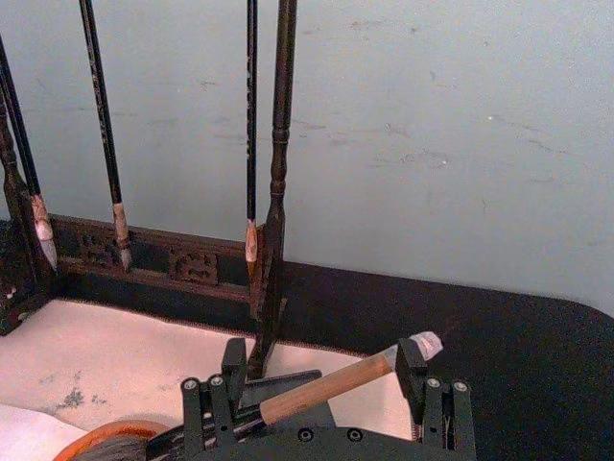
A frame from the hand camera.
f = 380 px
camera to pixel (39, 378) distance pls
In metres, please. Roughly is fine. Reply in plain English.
Depth: 0.32 meters.
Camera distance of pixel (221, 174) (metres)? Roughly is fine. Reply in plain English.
Roughly 0.48 meters from the viewpoint.
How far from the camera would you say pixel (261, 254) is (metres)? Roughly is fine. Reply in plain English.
It's about 0.32 meters away.
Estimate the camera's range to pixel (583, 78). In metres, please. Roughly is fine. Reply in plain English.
Approximately 0.36 meters.
